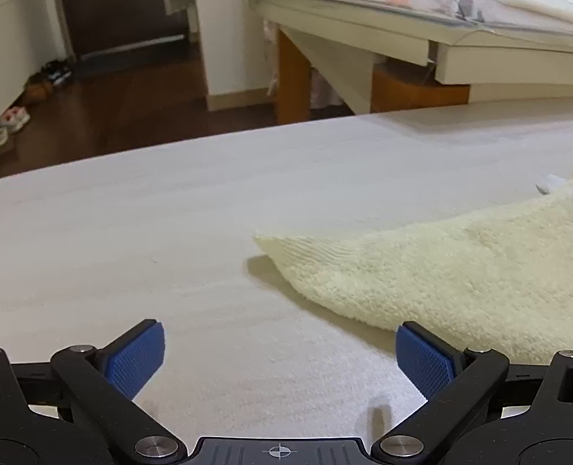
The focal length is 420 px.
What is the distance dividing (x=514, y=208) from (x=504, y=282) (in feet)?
0.235

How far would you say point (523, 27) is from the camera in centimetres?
35.4

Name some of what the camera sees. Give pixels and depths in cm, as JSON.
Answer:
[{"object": "plastic bag", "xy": [551, 4], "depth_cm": 40.3}, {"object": "pale table", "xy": [111, 236], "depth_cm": 26.4}]

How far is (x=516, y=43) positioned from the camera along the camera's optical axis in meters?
0.350

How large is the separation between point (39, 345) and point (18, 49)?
2735 mm

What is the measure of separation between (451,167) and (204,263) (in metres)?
0.204

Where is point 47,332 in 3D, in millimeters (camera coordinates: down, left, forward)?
(57, 134, 203)

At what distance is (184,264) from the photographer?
0.793 ft

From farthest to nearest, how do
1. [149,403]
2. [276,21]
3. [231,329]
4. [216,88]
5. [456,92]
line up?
[216,88] > [276,21] > [456,92] > [231,329] > [149,403]

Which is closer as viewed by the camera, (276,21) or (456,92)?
(456,92)

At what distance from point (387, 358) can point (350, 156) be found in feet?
0.606

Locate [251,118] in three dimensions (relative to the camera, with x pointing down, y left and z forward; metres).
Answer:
(-0.511, 0.158, 1.826)

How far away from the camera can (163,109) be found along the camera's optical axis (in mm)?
1989

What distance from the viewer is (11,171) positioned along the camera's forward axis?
1644mm

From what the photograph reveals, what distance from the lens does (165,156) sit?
342 mm

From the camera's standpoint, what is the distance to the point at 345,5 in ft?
1.298

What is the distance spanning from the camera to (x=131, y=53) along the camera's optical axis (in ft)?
9.132

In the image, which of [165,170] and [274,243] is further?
[165,170]
